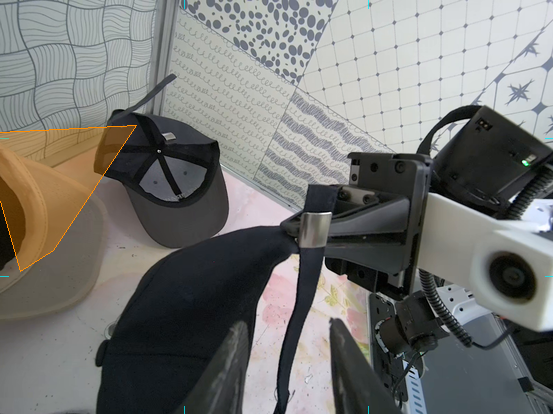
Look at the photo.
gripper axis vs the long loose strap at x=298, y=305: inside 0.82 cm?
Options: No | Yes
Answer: No
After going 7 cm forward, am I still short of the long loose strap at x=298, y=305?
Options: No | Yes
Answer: No
